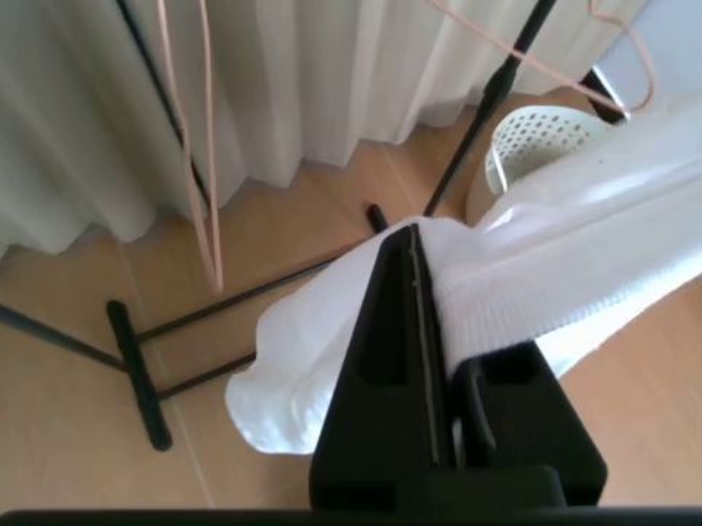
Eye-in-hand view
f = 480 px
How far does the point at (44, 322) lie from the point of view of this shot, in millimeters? 1260 millimeters.
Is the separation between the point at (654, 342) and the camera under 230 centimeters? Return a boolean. True
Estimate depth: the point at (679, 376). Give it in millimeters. 1374 millimeters.
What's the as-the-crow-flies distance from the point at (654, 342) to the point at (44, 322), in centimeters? 171.7 centimeters.
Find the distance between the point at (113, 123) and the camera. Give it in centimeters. 100.9 centimeters.
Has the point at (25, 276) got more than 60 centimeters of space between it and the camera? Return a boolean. True
